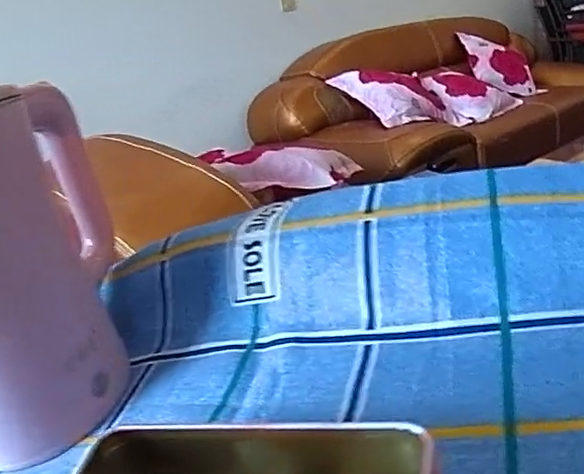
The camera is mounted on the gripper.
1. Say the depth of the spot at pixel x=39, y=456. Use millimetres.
Roughly 287 mm from the viewpoint.
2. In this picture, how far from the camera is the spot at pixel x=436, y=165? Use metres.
Its depth is about 1.903 m.
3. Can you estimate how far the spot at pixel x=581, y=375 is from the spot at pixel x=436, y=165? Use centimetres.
Close to 174.7 cm.
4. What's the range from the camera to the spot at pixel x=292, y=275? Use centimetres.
Depth: 34.0 cm.
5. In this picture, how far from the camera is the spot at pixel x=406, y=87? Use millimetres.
Maybe 2159 mm.
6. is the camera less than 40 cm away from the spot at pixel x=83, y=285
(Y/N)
Y
